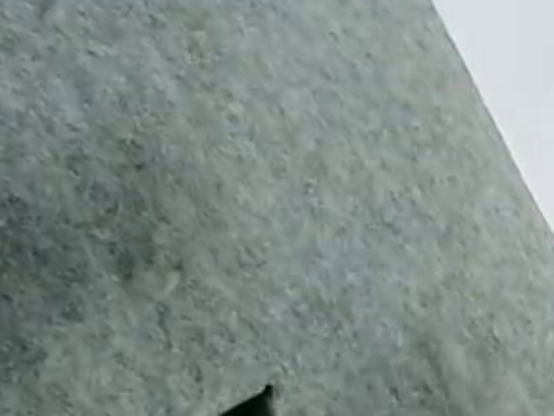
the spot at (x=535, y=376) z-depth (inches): 14
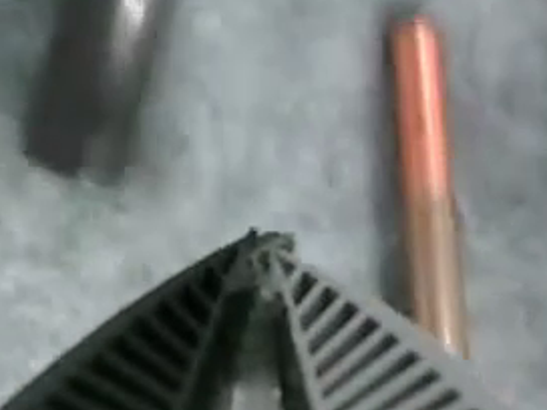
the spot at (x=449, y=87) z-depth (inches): 6
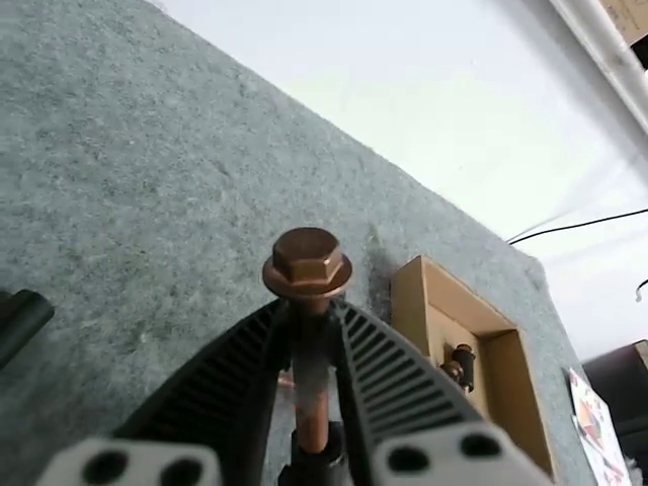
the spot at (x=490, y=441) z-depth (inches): 3
